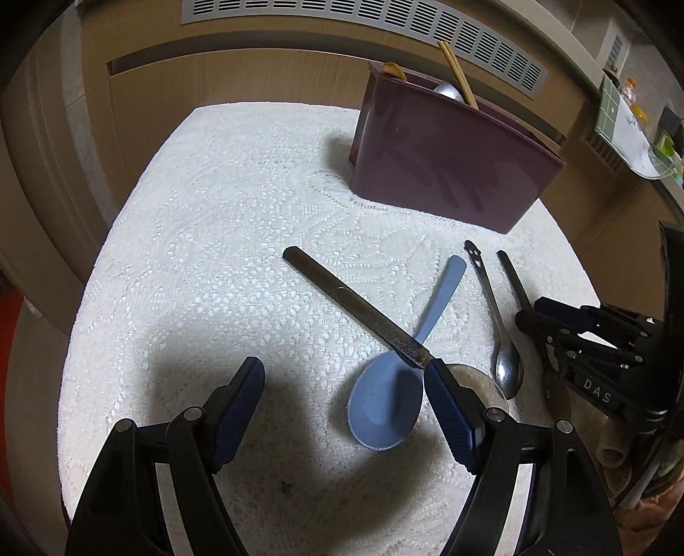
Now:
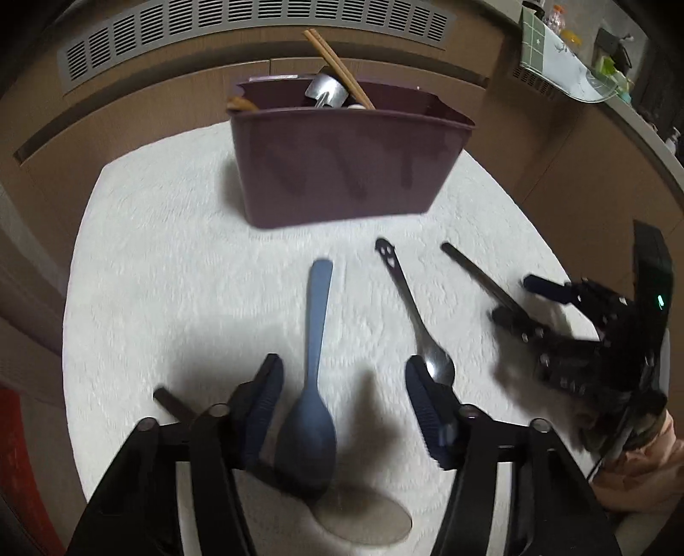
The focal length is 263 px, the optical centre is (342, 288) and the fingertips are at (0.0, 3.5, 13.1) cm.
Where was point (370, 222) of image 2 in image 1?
[462, 225]
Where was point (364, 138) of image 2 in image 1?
[481, 143]
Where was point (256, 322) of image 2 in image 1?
[350, 274]
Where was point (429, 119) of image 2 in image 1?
[535, 145]
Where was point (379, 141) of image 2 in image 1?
[492, 150]
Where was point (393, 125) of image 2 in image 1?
[507, 140]
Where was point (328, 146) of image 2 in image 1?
[449, 139]
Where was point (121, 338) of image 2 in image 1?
[183, 250]
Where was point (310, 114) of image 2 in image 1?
[447, 103]
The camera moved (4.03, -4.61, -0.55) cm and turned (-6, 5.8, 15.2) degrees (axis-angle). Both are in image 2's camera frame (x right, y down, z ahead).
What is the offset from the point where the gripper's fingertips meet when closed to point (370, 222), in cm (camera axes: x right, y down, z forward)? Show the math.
In image 1: (462, 225)
Lens distortion: too large to triangulate
Depth by eye ≈ 22.7 cm
Right of the camera ≈ 2.5 cm
Down from the camera ≈ -5.9 cm
Offset = (right, down, depth) - fingertips = (2.5, -5.9, 22.7) - (0.0, 3.5, 13.1) = (2.5, -9.4, 9.6) cm
Between the fingers? no
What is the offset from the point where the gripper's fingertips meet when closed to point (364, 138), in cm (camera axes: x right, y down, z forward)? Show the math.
In image 1: (481, 143)
Lens distortion: too large to triangulate
Depth by eye ≈ 15.2 cm
Right of the camera ≈ 1.4 cm
Down from the camera ≈ -9.8 cm
Offset = (right, down, depth) - fingertips = (1.4, -9.8, 15.2) - (0.0, 3.5, 13.1) = (1.4, -13.3, 2.1) cm
Between the fingers? no
